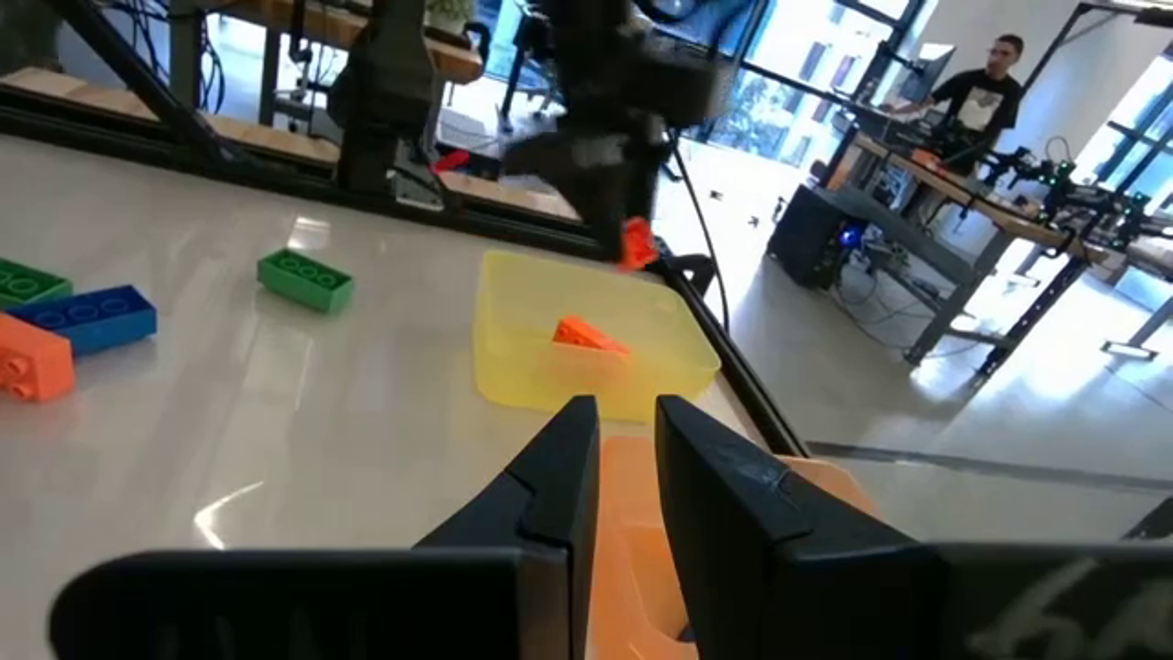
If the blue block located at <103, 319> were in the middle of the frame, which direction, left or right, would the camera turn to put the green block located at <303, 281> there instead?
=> Right.
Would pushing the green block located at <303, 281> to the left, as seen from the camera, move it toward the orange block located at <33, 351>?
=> Yes.
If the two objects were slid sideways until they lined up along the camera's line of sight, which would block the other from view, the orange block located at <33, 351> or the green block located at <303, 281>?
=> The orange block.
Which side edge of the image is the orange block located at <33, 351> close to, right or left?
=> Left.
